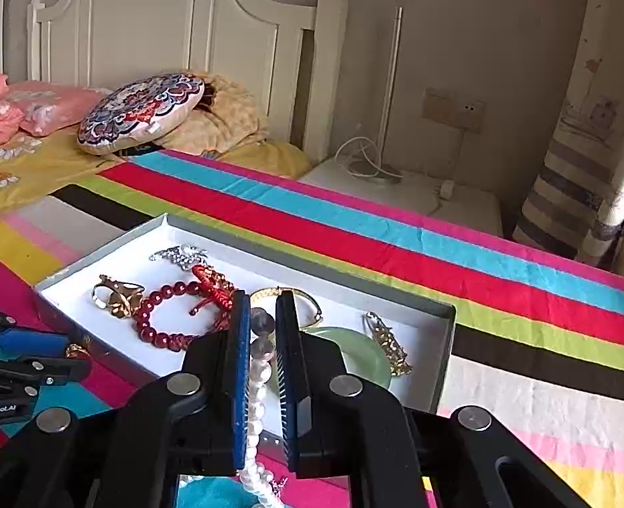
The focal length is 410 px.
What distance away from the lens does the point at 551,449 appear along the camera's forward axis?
0.784ft

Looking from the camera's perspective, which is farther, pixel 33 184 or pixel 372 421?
pixel 33 184

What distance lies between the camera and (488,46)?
94.5 centimetres

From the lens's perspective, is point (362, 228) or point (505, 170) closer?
point (362, 228)

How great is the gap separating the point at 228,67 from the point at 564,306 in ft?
3.826

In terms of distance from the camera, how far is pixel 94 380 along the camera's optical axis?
0.243m

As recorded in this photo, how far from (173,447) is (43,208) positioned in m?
0.478

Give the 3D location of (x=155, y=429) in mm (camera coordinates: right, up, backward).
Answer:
(-26, -31, -63)

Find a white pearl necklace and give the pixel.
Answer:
[255, 404]

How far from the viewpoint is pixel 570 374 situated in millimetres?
307

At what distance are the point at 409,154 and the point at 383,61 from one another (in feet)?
0.913

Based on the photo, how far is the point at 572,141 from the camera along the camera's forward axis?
718 mm

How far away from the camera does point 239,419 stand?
0.244ft

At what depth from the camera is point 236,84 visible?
119.4 cm

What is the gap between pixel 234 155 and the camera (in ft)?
3.577

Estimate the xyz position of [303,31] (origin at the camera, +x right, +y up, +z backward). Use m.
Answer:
(-0.012, 0.639, -1.074)

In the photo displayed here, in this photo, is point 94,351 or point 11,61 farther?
point 11,61

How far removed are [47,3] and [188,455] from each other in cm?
215.7
